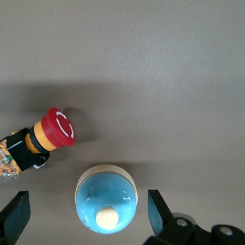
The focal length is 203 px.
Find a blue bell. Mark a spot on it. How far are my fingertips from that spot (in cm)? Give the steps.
Where the fingertips would meet: at (88, 194), depth ≈ 16.4 cm
Blue bell: at (106, 200), depth ≈ 17.6 cm
Forward = object depth - fingertip depth = 17.6 - 16.4 = 1.2 cm
Right of the fingertips ≈ 1.5 cm
Down from the fingertips ≈ 1.0 cm
Distance = sqrt(forward^2 + right^2 + down^2) = sqrt(1.2^2 + 1.5^2 + 1.0^2) = 2.2 cm
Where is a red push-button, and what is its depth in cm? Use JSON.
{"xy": [32, 146], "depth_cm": 18.1}
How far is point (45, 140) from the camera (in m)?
0.176
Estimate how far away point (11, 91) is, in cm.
19.8
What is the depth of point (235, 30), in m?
0.182
